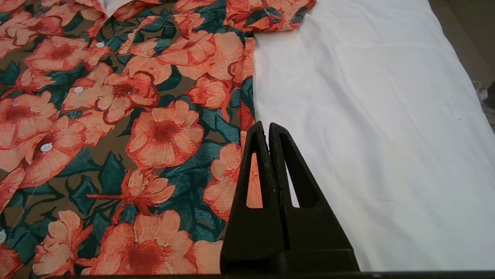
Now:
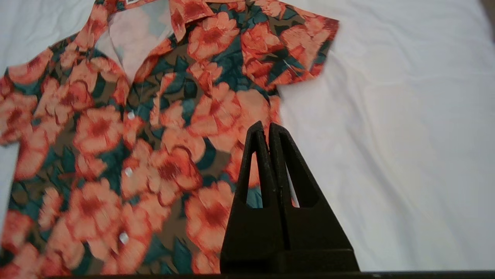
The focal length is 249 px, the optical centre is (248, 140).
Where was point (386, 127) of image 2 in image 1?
[355, 70]
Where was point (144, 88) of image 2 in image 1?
[122, 26]
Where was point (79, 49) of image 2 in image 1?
out of view
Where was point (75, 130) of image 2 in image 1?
[31, 51]
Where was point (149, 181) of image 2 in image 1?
[99, 100]
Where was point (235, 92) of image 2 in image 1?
[213, 33]
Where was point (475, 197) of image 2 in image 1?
[440, 133]
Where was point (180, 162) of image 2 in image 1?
[139, 85]
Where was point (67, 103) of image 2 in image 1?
[33, 29]
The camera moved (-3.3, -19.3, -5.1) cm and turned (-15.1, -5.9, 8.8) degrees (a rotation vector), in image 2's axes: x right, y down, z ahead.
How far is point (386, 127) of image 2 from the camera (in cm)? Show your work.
Same point in image 1: (355, 70)
Lens distortion: small
Without the rotation = (355, 70) rotated by (15.1, 5.9, -8.8) degrees = (384, -37)
Disparity in y = -37 - 127 = -164 px
Pixels from centre = -37 - 140 = -177 px
Depth = (focal length × move down - pixels from centre × move ahead) / disparity = (249 × (-19.3) - (-177) × (-5.1)) / (-164) = (-4805.7 - 902.7) / (-164) = -5708.4 / (-164) = 34.8 cm
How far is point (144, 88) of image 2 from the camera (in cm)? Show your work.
Same point in image 1: (122, 26)
Lens distortion: small
Without the rotation = (122, 26) rotated by (15.1, 5.9, -8.8) degrees = (113, -34)
Disparity in y = -34 - 88 = -122 px
Pixels from centre = -34 - 140 = -174 px
Depth = (focal length × move down - pixels from centre × move ahead) / disparity = (249 × (-19.3) - (-174) × (-5.1)) / (-122) = (-4805.7 - 887.4) / (-122) = -5693.1 / (-122) = 46.7 cm
